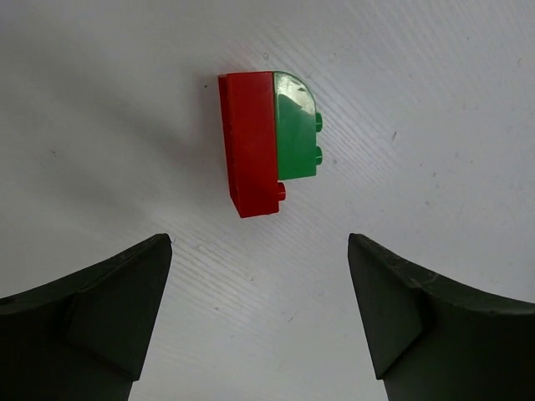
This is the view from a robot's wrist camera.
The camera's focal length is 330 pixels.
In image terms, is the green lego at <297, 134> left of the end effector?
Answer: no
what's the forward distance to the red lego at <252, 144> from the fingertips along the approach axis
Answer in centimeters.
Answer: Around 2.8 centimeters to go.
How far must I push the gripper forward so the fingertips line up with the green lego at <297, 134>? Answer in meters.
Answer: 0.034 meters in the pointing direction.
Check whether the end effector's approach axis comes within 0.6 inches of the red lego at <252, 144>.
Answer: no
